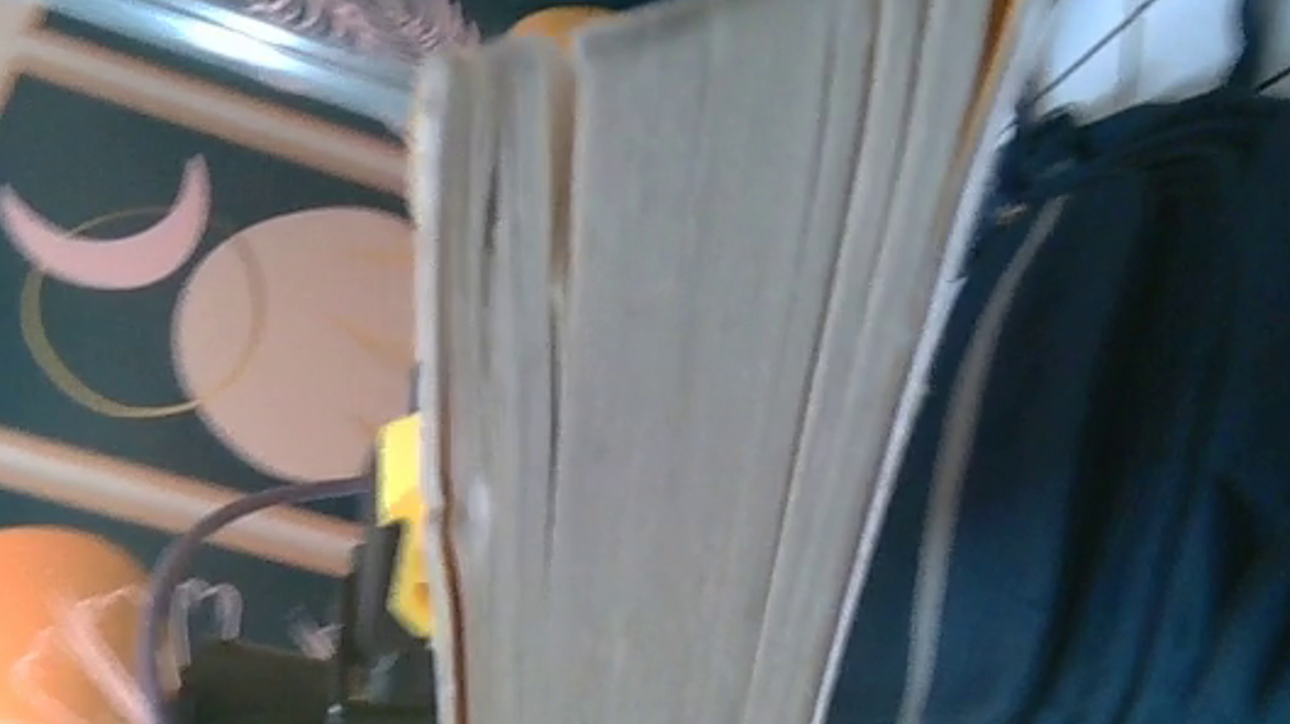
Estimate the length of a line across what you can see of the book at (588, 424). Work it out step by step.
True span ≈ 2.5 cm
Endpoints: (420, 373), (880, 513)
Span in pixels = √((880 − 420)² + (513 − 373)²) = 481 px
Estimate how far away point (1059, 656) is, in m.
0.308
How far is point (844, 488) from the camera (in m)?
0.049
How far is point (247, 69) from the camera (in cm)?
87.2
